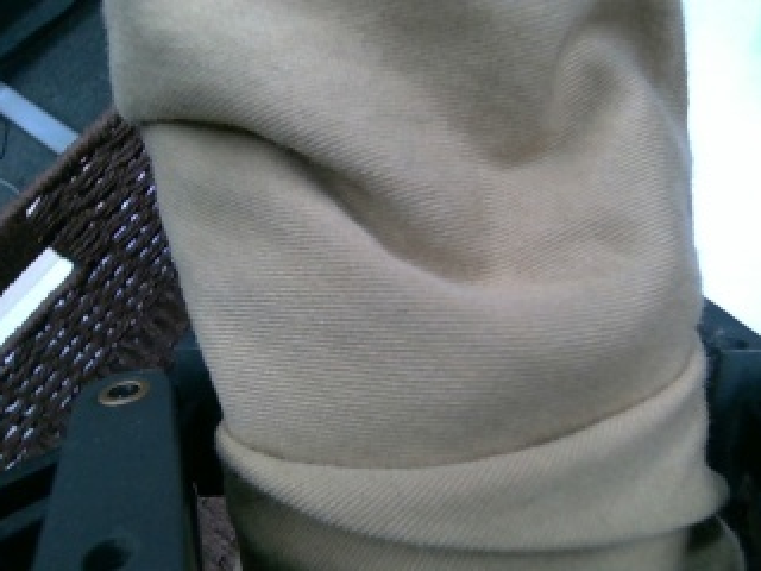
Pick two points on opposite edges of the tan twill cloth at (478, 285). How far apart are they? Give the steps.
Actual size ≈ 6.8 cm
Edges: (184, 285), (700, 285)
Size in the image = 700 - 184 = 516 px
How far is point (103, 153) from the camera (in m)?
0.259
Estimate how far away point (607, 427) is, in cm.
6.4
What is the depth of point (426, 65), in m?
0.062
